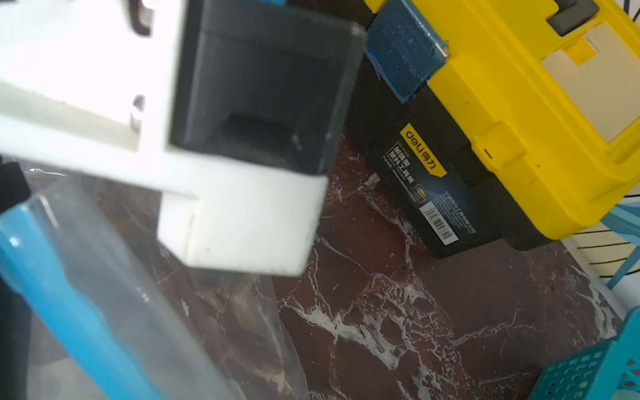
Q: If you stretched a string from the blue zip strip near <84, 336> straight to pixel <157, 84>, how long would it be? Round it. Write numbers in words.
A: Five centimetres
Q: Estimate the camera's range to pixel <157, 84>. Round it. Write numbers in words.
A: Six centimetres
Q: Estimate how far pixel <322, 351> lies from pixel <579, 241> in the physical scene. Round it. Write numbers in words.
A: Thirty-seven centimetres
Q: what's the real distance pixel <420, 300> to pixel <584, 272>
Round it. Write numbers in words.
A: Twenty-three centimetres
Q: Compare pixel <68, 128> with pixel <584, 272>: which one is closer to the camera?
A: Pixel <68, 128>
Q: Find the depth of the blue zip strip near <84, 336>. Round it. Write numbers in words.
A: Seven centimetres
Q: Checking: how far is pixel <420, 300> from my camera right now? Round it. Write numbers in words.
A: Forty-two centimetres
